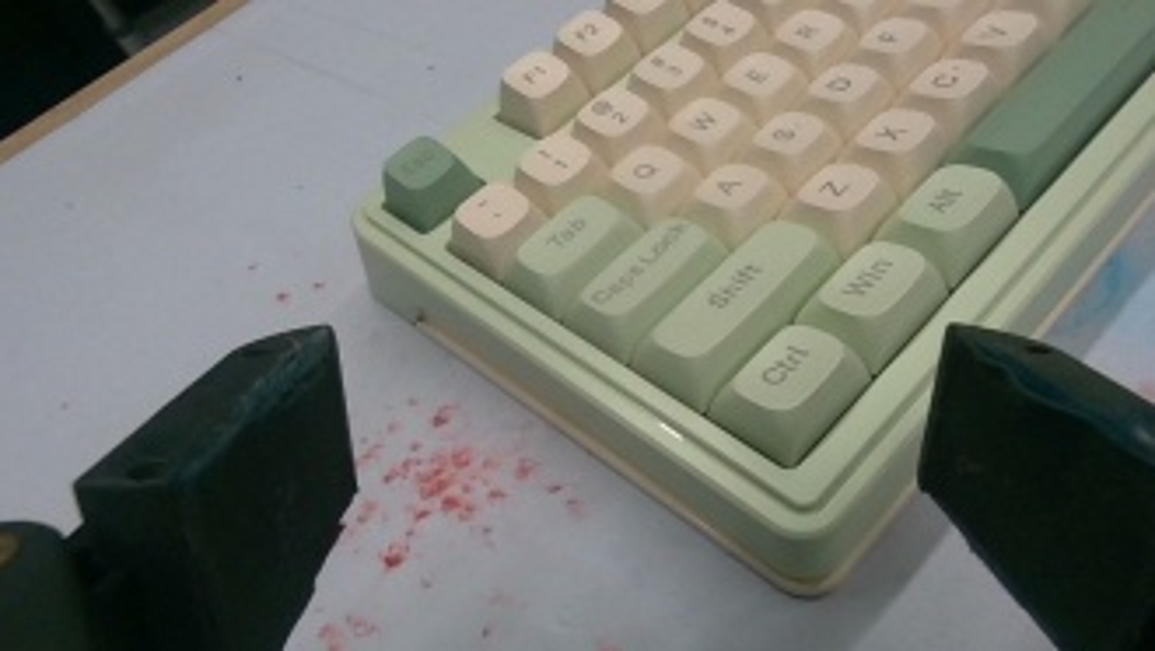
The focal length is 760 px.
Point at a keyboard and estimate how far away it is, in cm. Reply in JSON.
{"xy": [754, 183], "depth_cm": 15.2}
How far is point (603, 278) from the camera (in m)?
0.15
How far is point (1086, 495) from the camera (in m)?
0.08
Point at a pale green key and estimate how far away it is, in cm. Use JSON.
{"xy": [796, 386], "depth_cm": 12.3}
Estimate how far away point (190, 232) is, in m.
0.27
